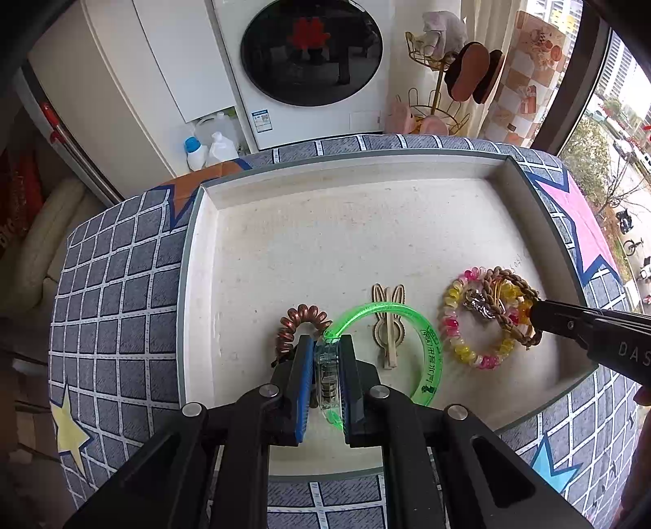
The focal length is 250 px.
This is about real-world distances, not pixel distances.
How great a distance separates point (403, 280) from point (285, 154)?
0.165 meters

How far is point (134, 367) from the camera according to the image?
0.158 m

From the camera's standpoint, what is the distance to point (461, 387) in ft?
0.449

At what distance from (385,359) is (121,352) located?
0.226m

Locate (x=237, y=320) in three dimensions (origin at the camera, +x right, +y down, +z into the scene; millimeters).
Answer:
(-64, 30, 167)

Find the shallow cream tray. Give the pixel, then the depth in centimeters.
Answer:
(346, 171), 19.3 centimeters

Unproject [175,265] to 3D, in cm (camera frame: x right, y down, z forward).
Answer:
(-13.5, -1.1, 19.3)

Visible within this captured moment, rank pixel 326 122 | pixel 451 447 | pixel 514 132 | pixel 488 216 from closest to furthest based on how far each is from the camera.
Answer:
pixel 451 447
pixel 488 216
pixel 514 132
pixel 326 122

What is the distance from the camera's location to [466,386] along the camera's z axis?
5.37 inches

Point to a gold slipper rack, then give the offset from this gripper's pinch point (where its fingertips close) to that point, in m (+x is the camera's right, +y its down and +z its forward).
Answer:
(436,93), offset (0.440, -0.784, 0.616)

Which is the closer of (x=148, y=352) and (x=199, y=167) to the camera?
(x=148, y=352)

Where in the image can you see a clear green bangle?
(427, 346)

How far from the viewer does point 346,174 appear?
196mm

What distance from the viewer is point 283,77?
0.683m

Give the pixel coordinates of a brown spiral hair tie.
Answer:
(299,320)

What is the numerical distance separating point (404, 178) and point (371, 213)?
0.051 metres

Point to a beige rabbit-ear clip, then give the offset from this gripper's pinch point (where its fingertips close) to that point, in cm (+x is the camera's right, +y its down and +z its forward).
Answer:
[389,322], offset (3.9, -0.7, 2.4)

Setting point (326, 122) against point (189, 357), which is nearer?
point (189, 357)

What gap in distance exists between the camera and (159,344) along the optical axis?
166mm

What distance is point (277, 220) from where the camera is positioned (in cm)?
19.8

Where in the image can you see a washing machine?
(309, 53)

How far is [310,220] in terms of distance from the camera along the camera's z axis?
0.195 m

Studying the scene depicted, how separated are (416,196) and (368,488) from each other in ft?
0.739
